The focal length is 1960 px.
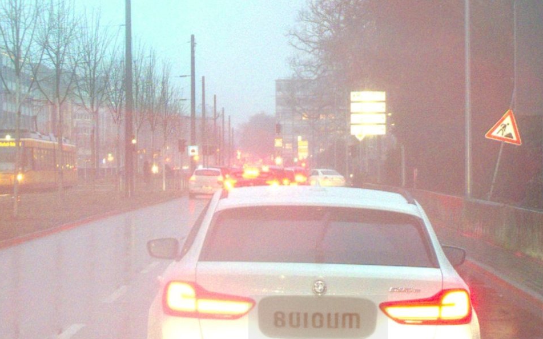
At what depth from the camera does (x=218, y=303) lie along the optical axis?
966cm

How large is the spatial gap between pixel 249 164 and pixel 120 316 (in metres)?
0.99

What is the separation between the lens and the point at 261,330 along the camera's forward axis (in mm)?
9705

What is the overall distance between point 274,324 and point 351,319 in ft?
1.25

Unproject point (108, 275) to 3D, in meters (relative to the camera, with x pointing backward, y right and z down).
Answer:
(-9.78, -0.81, 0.53)

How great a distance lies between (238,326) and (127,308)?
56 cm

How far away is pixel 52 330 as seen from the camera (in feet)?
31.8

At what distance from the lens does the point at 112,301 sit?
9666mm

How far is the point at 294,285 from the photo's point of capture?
382 inches

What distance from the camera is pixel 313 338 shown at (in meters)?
9.69

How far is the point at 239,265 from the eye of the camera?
9.73 m

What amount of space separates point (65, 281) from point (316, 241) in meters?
1.29

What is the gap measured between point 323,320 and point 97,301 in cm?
112

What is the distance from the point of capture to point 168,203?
974 cm

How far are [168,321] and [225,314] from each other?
553 millimetres

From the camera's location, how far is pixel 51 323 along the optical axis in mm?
9700

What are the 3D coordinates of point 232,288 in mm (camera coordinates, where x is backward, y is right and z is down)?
(-9772, -194, 592)

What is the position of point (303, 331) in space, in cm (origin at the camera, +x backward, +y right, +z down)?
(-971, 16, 80)
